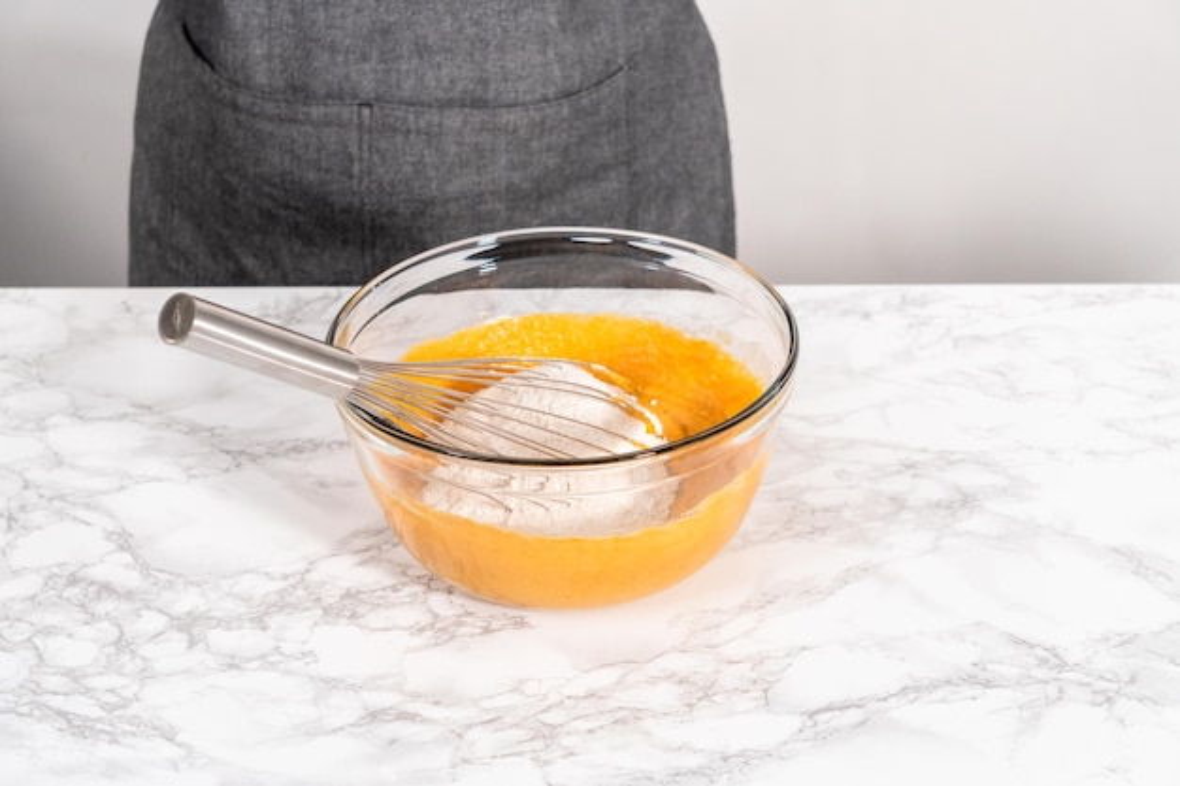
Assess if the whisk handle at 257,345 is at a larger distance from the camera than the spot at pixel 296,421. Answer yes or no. No
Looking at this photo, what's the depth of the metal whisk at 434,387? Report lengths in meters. I'd say 1.188 meters.
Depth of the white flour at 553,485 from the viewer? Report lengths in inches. Close to 43.9 inches.
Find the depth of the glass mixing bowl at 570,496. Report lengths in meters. It's 1.118 meters away.
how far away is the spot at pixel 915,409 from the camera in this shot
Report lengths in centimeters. 134.7 centimeters from the camera.
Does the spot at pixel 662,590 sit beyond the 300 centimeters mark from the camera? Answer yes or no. No
